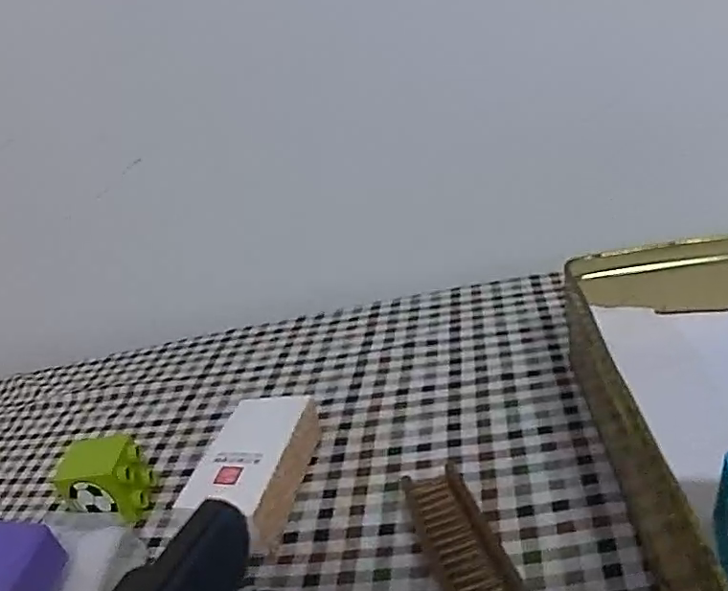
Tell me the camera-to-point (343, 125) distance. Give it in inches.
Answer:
Its depth is about 16.2 in.
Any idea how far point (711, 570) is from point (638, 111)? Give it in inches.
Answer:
Best guess: 13.8 in.
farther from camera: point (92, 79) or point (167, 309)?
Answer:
Point (167, 309), by depth.
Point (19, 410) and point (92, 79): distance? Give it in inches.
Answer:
I get 11.4 in.
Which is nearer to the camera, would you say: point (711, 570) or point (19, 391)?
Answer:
I'd say point (711, 570).
